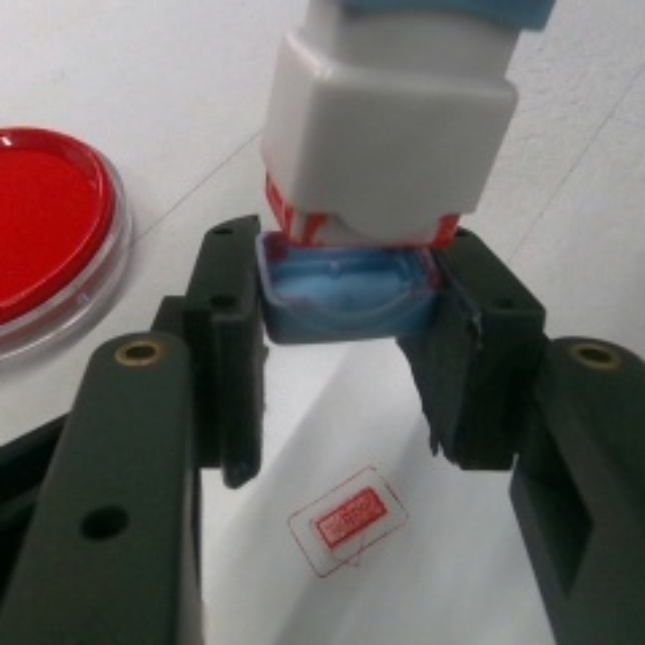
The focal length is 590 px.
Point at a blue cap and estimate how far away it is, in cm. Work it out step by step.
Pixel: (345, 291)
Endpoints: (262, 287), (436, 287)
Size in the image = 436 - 262 = 174 px
Physical size ~ 2.4 cm
Distance from the camera = focal length * physical size / size in the image = 590 * 2.4 / 174 = 8.1 cm
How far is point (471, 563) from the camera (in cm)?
11.4
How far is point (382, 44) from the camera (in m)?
0.058
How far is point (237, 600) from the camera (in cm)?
11.3
